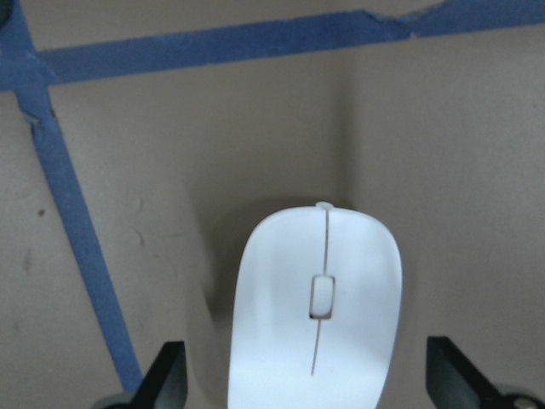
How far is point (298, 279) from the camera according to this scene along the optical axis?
133 millimetres

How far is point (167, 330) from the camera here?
15.9cm

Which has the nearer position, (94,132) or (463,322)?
(94,132)

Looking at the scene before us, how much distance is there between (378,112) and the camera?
0.420 feet

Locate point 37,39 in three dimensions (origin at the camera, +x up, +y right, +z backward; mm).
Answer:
(47, -70, -114)

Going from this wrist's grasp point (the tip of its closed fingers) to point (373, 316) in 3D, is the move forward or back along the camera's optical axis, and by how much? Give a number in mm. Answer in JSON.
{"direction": "back", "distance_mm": 22}

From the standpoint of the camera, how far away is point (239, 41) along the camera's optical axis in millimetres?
117

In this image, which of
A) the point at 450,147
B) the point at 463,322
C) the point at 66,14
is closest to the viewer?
the point at 66,14

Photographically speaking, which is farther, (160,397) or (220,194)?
(220,194)

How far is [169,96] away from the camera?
12.3 cm

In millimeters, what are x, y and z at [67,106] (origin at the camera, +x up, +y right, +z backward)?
(30, -65, -122)

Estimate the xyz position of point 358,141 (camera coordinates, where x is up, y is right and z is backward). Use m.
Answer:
(0.020, 0.027, -0.132)

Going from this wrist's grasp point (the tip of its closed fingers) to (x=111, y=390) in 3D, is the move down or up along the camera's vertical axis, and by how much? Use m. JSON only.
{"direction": "down", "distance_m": 0.022}

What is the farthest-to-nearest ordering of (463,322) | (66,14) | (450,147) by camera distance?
(463,322), (450,147), (66,14)

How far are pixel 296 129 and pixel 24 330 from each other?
133mm

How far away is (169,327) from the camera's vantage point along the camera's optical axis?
0.159 m

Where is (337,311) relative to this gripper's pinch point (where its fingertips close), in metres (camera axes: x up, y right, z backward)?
(0.022, 0.010, 0.024)

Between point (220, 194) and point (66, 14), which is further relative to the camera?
point (220, 194)

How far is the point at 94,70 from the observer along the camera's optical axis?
118 millimetres

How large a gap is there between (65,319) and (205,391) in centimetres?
6.7

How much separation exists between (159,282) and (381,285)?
82 mm

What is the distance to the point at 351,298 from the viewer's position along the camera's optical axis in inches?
5.31

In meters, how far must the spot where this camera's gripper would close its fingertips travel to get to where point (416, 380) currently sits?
0.059

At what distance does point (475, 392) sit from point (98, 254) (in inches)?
5.13

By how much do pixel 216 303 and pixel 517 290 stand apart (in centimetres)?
12.2

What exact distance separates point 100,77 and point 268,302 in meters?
0.090

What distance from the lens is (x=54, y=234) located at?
14.0cm
